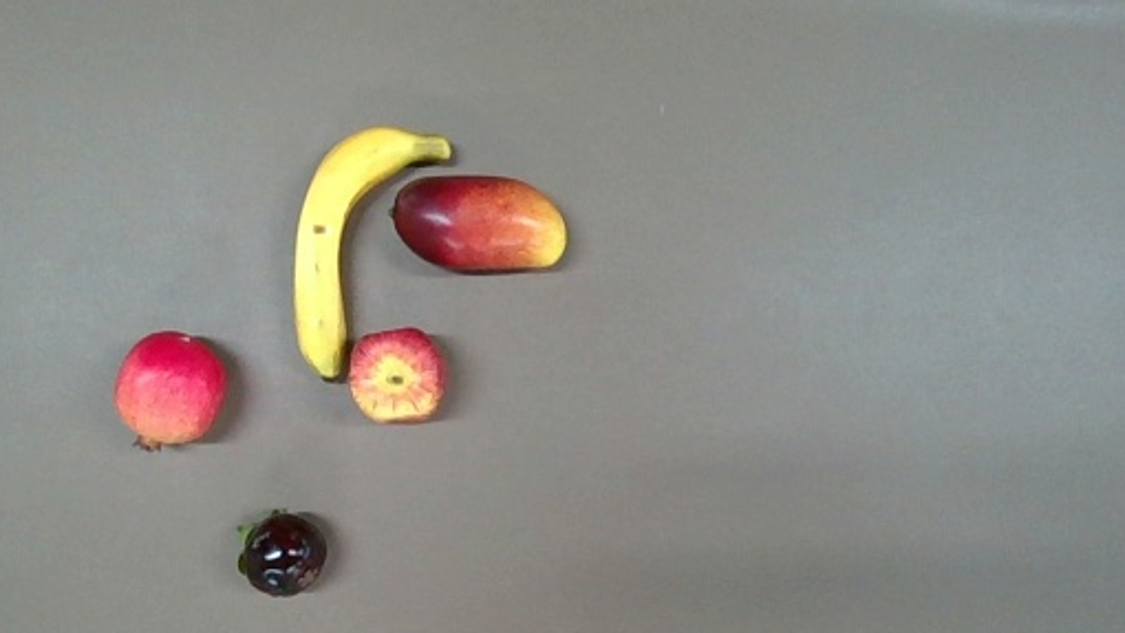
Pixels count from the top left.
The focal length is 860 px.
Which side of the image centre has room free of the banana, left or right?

right

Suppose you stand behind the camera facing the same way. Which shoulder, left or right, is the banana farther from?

right

